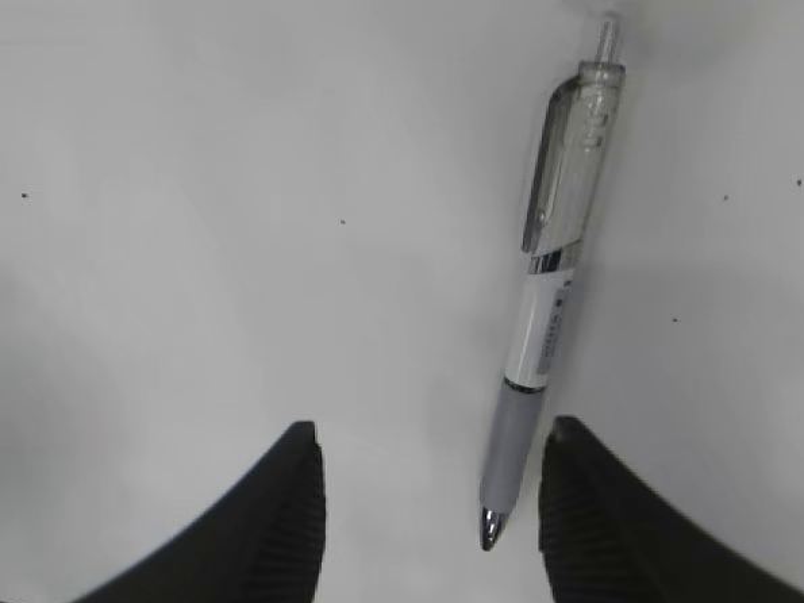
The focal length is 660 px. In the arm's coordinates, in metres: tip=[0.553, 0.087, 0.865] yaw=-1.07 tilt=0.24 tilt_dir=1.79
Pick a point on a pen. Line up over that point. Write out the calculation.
Pen: at (547, 311)
Where the gripper would land: (480, 303)
Gap right in the image ≈ 0.019 m
Gap up in the image ≈ 0.003 m
Image right, in the arm's axes = (cos(yaw), sin(yaw)) = (cos(-1.07), sin(-1.07)) = (0.480, -0.877)
Image up, in the arm's axes = (-sin(yaw), cos(yaw)) = (0.877, 0.480)
Move = gap right * image right + gap up * image up = 0.019 * (0.480, -0.877) + 0.003 * (0.877, 0.480) = (0.012, -0.015) m
New position = tip + move = (0.553, 0.087) + (0.012, -0.015) = (0.565, 0.072) m
Length of the move = sqrt(0.012^2 + (-0.015)^2) = 0.019 m
Lined up before moving (within 0.02 m)? 0.019 < 0.02, so yes
